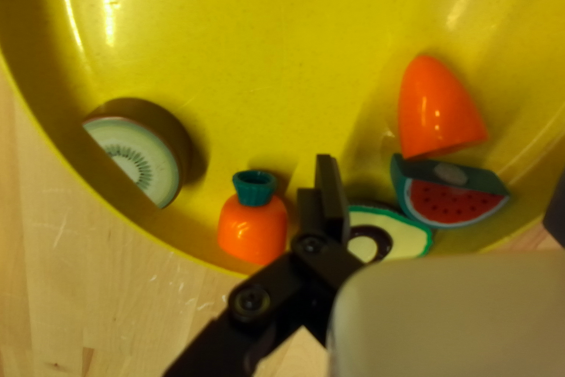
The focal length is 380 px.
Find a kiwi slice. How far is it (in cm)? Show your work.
Pixel: (136, 149)
Endpoints: (106, 117), (177, 192)
Size in the image = √((177 − 106)² + (192 − 117)²) = 103 px
True size ≈ 4.3 cm
Depth = focal length × true size / size in the image = 380 × 4.3 / 103 = 15.9 cm
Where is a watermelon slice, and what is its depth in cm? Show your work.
Pixel: (451, 194)
Endpoints: (394, 187), (502, 206)
Size in the image = √((502 − 394)² + (206 − 187)²) = 110 px
True size ≈ 5.0 cm
Depth = focal length × true size / size in the image = 380 × 5.0 / 110 = 17.3 cm
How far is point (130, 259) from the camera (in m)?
0.229
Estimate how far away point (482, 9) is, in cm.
15.0
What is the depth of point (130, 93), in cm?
17.0
